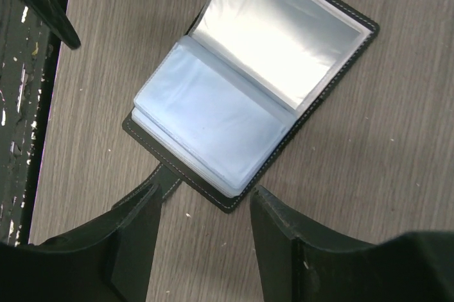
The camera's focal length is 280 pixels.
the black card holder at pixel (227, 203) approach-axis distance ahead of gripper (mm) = 18
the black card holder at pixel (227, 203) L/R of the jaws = right
